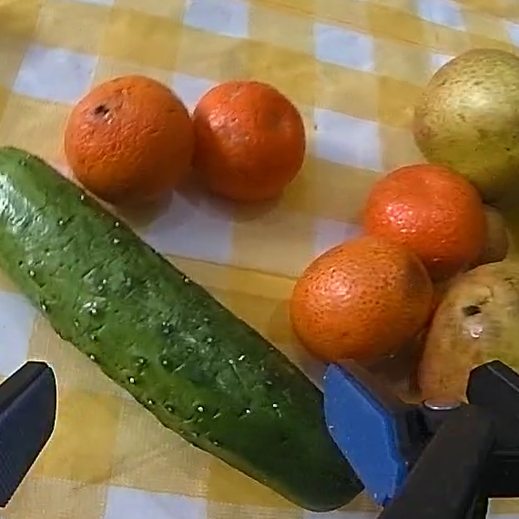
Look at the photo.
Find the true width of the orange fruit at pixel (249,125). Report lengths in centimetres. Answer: Maybe 3.9 centimetres.
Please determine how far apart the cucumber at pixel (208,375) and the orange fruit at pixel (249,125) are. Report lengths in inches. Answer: Roughly 3.5 inches.
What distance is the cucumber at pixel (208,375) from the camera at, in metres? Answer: About 0.182 metres from the camera.
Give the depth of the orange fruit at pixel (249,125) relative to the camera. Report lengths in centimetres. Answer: Roughly 23.0 centimetres from the viewpoint.
